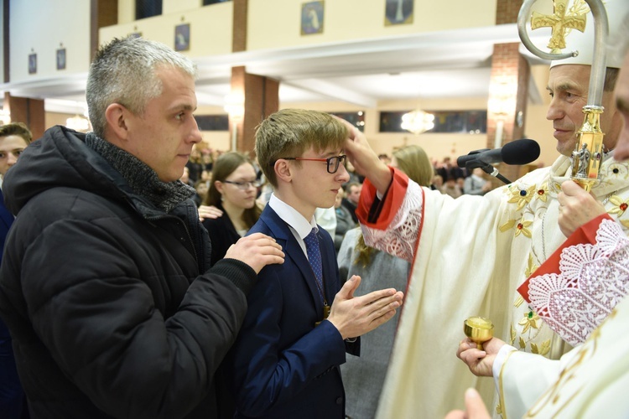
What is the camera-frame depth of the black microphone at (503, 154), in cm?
143.8
